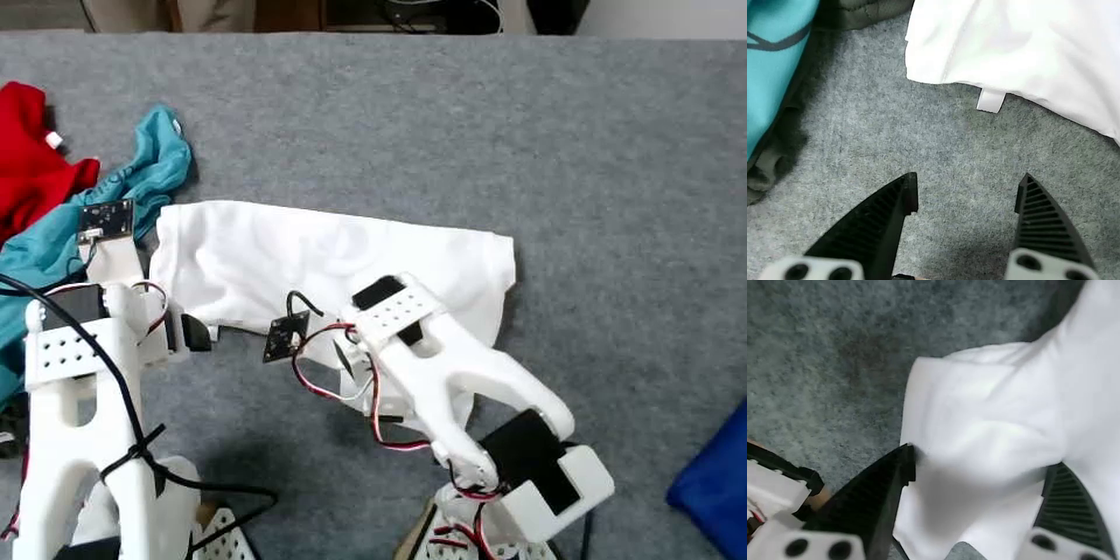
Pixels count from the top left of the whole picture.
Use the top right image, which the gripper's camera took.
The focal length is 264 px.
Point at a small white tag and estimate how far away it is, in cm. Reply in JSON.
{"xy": [990, 101], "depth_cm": 17.0}
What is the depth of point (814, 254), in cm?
7.9
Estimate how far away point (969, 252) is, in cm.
20.3
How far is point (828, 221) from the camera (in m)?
0.20
